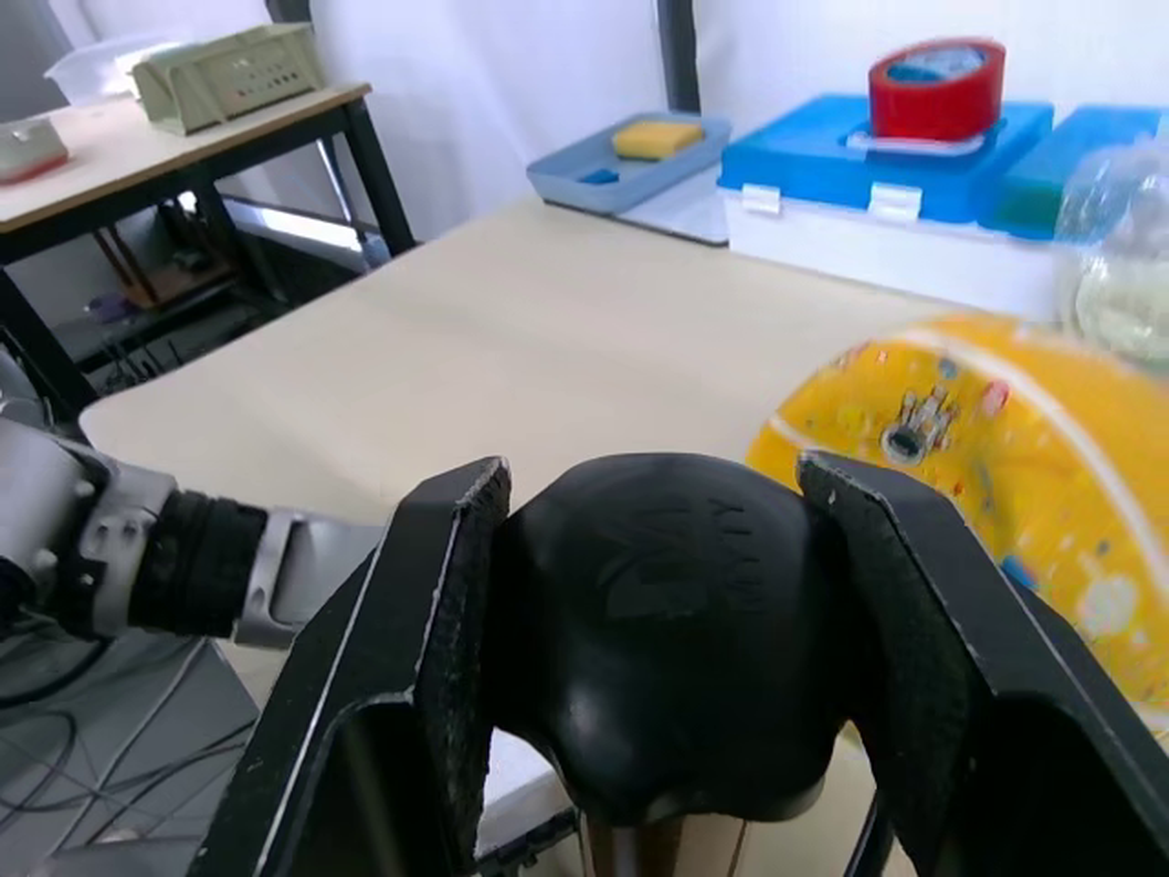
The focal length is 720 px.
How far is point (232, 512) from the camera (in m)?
0.297
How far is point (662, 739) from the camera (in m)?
0.066
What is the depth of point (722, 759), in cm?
6.7
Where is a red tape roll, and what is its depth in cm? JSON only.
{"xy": [936, 90], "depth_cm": 52.4}
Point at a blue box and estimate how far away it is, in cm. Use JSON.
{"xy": [558, 172], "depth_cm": 85.5}
